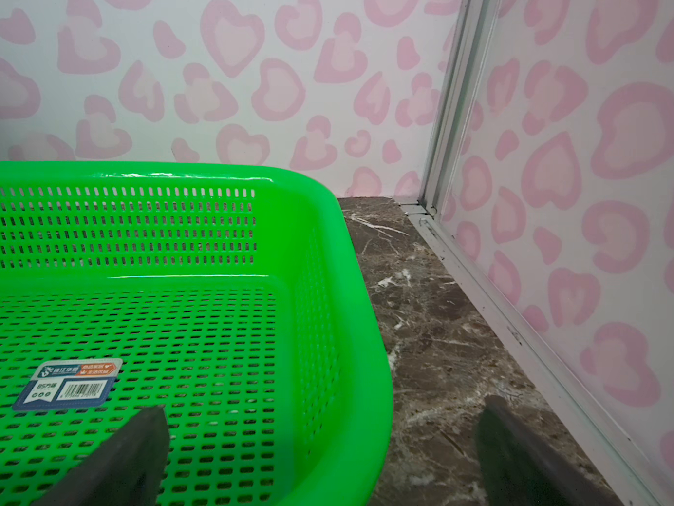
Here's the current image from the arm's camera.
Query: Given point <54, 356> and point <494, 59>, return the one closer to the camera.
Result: It's point <54, 356>.
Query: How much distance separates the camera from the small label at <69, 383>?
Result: That's 8.4 in.
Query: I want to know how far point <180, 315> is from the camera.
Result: Approximately 10.7 in.
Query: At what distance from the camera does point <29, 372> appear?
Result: Depth: 8.5 in.
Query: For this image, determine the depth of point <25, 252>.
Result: The depth is 10.8 in.
